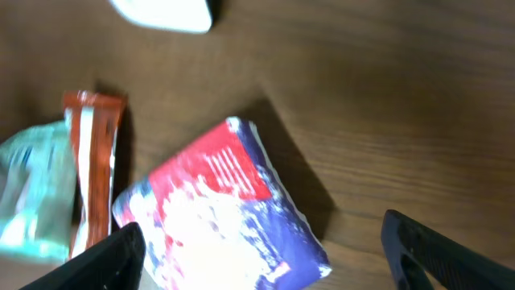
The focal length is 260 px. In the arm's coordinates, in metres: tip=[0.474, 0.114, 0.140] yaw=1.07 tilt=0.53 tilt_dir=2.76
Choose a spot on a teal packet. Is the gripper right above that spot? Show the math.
Teal packet: pixel (38, 173)
Spot straight below the gripper: (263, 207)
Gap right in the picture ≈ -0.193 m
Gap up in the picture ≈ 0.021 m
Picture right, in the arm's axes = (cos(yaw), sin(yaw)) = (cos(1.07), sin(1.07)) = (0.480, 0.877)
Picture up, in the arm's axes = (-sin(yaw), cos(yaw)) = (-0.877, 0.480)
Move = gap right × picture right + gap up × picture up = -0.193 × (0.480, 0.877) + 0.021 × (-0.877, 0.480) = (-0.111, -0.159) m
New position = tip + move = (0.474, 0.114) + (-0.111, -0.159) = (0.363, -0.045) m
Distance to move = √((-0.111)² + (-0.159)²) = 0.194 m
Lined up (within 0.02 m)? 0.194 ≥ 0.02, so no
